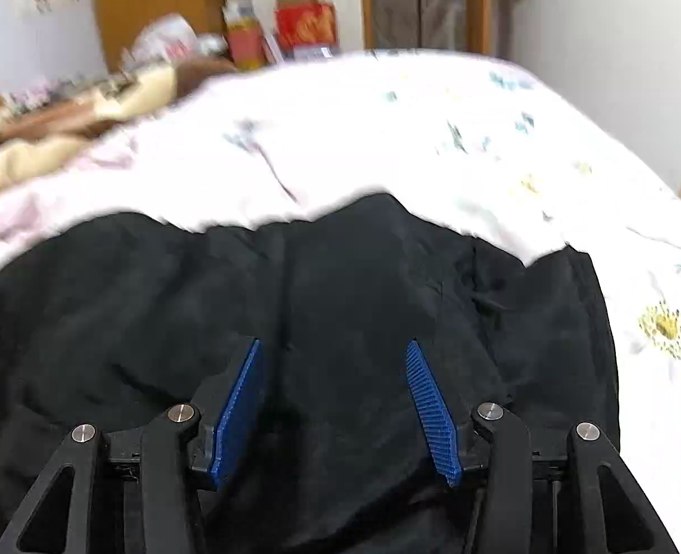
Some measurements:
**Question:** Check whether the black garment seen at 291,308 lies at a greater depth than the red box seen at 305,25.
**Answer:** No

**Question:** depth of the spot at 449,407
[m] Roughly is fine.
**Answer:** 0.08 m, roughly.

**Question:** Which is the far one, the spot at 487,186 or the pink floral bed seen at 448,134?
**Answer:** It would be the pink floral bed seen at 448,134.

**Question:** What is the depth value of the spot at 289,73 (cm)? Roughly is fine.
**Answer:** I'd say 76 cm.

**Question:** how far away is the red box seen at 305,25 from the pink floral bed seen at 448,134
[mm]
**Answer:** Around 2072 mm, point to point.

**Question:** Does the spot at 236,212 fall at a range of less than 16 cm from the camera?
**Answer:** No

